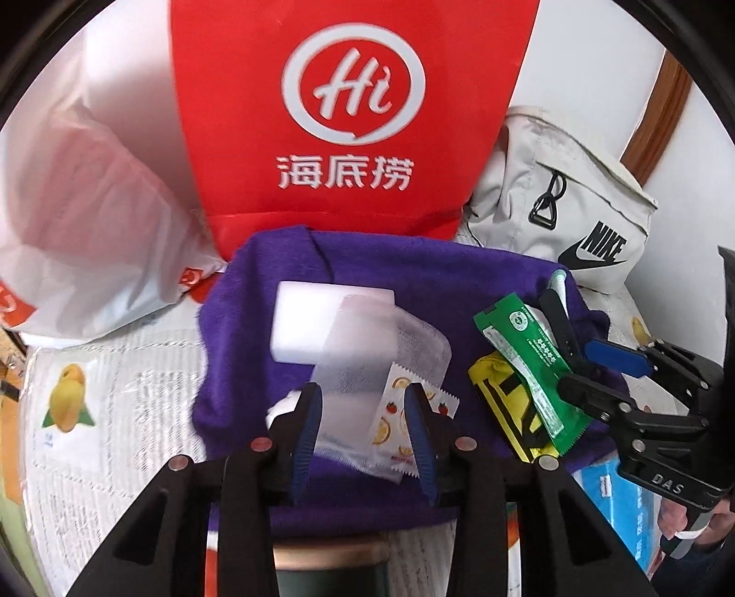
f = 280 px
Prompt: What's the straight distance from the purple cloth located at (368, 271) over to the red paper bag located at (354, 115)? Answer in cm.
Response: ~13.1 cm

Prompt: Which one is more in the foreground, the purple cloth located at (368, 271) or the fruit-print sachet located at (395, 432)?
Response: the fruit-print sachet

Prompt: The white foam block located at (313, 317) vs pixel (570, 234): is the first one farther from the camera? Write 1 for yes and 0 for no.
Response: 0

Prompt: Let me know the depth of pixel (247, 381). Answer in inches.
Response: ~6.4 in

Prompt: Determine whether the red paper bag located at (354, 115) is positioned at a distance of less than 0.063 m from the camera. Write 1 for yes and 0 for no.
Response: 0

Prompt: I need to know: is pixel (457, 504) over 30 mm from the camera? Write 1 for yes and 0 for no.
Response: 1

